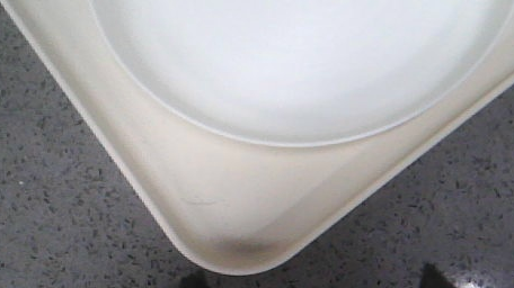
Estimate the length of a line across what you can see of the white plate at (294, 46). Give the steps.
True size ≈ 15.9 cm
Opposite edges: (109, 46), (490, 46)
Size in pixels = 490 − 109 = 381 px
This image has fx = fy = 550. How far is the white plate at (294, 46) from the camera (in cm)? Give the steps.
Depth = focal length × true size / size in pixels = 550 × 15.9 / 381 = 23.0 cm
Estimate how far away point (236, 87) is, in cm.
24.1
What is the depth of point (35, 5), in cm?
25.6
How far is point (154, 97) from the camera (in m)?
0.230
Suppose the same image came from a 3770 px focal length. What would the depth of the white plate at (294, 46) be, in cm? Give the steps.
Depth = focal length × true size / size in pixels = 3770 × 15.9 / 381 = 157.3 cm
